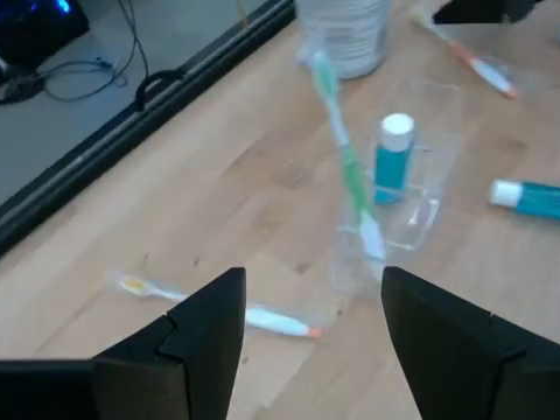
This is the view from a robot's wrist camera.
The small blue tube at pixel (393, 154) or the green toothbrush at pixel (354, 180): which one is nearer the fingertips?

green toothbrush

